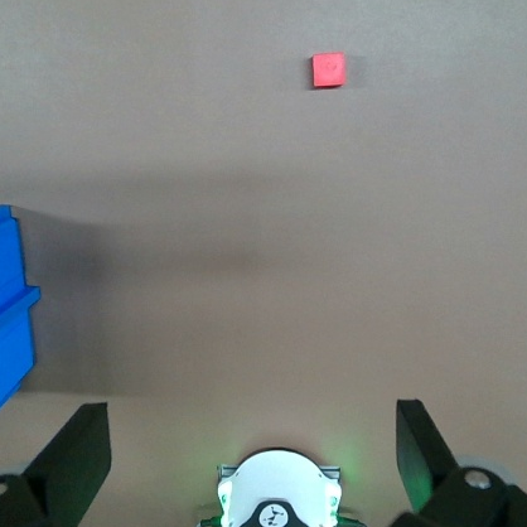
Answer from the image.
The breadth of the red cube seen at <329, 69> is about 3.9 cm.
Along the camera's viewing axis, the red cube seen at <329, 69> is 55.6 cm out.
